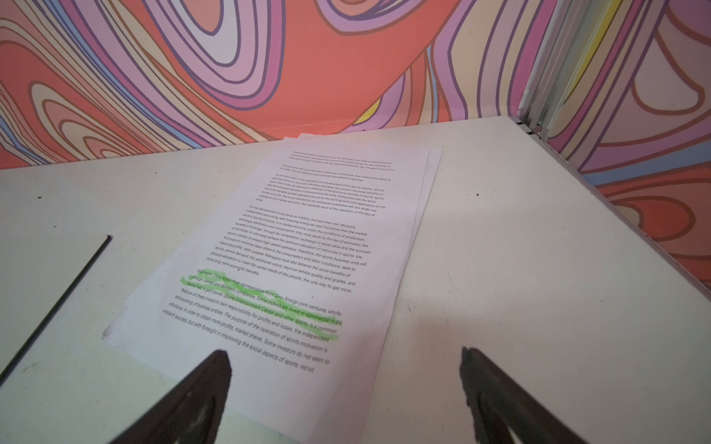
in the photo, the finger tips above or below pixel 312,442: above
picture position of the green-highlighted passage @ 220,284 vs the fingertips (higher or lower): higher
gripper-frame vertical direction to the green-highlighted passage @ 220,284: down
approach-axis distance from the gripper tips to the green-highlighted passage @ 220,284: 11 cm
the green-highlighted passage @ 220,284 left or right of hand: left
